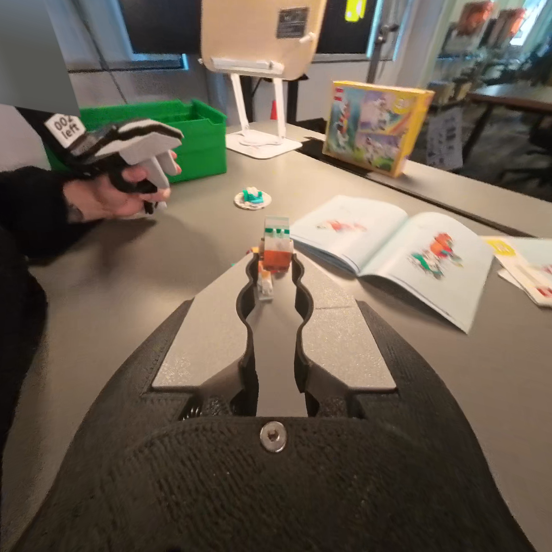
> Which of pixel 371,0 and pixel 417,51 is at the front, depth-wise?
pixel 371,0
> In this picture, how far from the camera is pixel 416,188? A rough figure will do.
45cm
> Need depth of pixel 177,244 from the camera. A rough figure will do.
32cm
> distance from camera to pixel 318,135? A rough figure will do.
71cm
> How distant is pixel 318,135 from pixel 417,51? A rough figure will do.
501cm
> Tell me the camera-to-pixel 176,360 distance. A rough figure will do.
7cm
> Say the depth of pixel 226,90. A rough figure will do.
236cm
